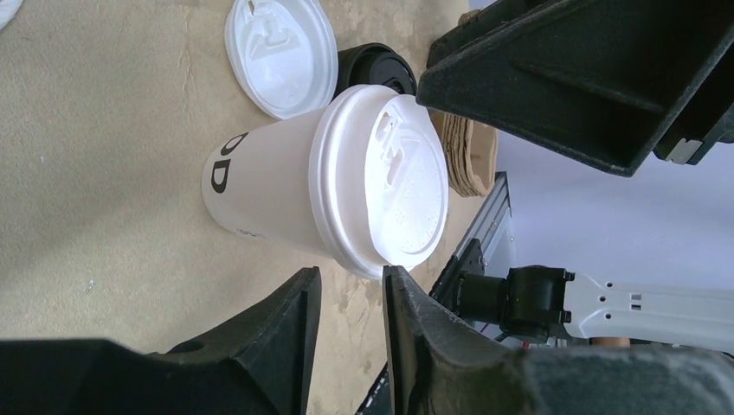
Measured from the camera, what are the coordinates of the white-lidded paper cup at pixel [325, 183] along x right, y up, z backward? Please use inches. (-0.7, 0.4, -5.5)
